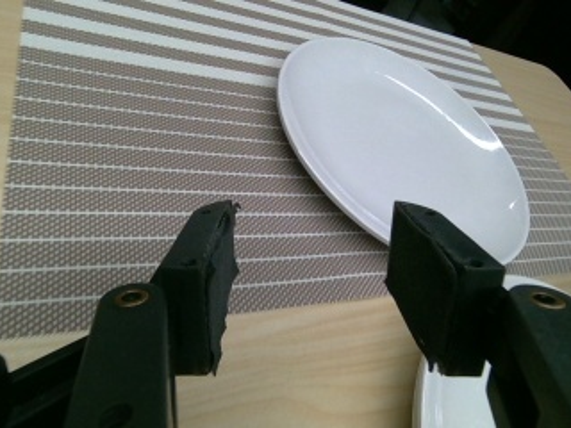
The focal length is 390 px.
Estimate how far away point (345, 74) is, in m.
0.298
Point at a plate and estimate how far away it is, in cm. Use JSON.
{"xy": [395, 143], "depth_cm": 28.1}
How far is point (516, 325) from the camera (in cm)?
6.1
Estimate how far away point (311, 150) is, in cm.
22.2
